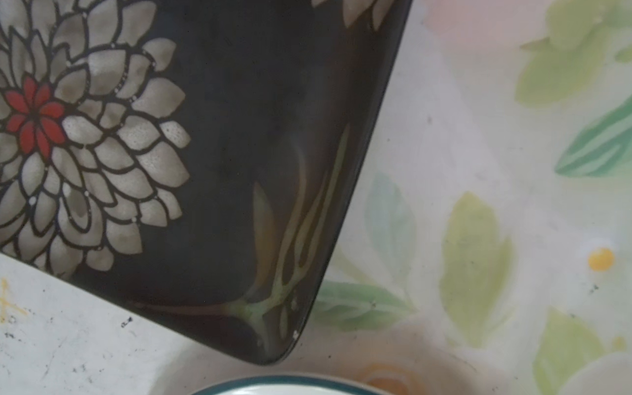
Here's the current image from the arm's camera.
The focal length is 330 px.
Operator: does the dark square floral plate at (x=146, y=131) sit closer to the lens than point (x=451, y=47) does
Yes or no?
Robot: No
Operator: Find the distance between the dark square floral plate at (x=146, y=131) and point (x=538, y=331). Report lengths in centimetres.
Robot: Approximately 16.5 cm.
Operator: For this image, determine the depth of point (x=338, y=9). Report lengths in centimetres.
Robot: The camera is 10.6 cm from point (x=338, y=9).
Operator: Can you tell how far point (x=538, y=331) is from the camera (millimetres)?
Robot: Roughly 112 mm from the viewpoint.
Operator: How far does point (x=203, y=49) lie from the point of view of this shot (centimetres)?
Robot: 12.7 cm from the camera.
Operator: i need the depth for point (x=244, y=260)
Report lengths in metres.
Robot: Looks like 0.124 m.
